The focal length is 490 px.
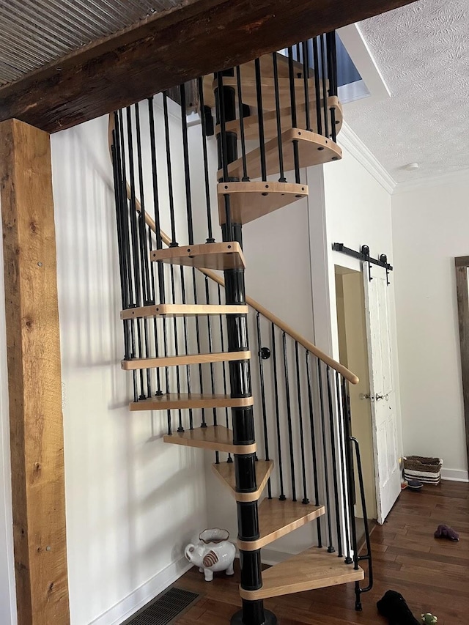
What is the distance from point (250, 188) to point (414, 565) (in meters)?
2.51

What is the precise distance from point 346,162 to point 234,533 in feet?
8.99

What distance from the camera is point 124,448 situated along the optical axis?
270 centimetres

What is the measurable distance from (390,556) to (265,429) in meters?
1.15

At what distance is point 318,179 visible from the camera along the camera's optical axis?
3.10 m

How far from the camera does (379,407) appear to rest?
3943 mm

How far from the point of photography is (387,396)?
14.0ft

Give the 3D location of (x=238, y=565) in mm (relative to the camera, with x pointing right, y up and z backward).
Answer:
(25, -1594, -3107)

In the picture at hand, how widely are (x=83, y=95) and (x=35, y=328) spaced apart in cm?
96

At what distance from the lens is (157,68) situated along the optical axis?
1756 mm

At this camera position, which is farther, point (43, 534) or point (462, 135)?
point (462, 135)

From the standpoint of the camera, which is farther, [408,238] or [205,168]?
[408,238]

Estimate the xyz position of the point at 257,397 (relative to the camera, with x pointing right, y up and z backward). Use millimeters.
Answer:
(153, -563, -3266)

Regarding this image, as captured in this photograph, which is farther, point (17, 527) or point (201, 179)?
point (201, 179)

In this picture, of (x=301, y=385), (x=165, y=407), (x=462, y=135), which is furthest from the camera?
(x=462, y=135)

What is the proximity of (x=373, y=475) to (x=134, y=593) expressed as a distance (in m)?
2.02

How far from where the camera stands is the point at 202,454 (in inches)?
134

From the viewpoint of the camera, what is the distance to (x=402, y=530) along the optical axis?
11.7 feet

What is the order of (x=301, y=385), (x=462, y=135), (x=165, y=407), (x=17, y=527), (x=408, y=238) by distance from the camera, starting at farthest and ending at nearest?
(x=408, y=238) → (x=462, y=135) → (x=301, y=385) → (x=165, y=407) → (x=17, y=527)

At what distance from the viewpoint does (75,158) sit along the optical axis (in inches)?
99.1

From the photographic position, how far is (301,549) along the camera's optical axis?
3.04 metres

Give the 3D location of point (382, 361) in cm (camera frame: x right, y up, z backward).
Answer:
(124, -41, -415)

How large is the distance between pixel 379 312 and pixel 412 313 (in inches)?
34.2
